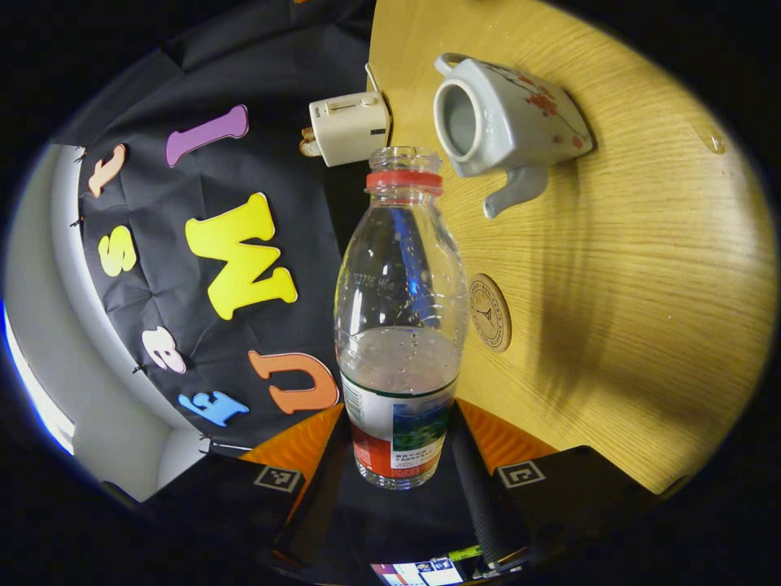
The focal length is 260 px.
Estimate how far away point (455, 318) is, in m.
0.102
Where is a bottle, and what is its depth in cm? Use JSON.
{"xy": [401, 308], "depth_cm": 9.3}
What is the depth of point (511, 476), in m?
0.061
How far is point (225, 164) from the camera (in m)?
0.530
